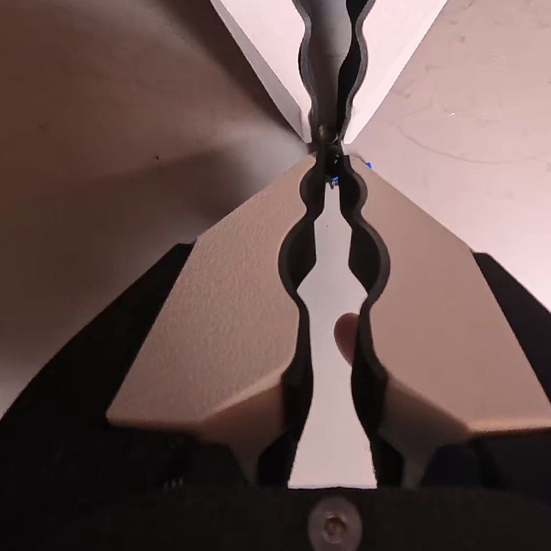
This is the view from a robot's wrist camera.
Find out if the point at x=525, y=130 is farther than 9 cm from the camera Yep.
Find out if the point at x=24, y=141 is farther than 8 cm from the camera Yep.
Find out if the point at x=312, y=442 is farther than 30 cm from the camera Nope.
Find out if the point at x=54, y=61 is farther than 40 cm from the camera Nope.
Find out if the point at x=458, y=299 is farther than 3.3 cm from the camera Yep.
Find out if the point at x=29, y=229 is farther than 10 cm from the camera Yep.
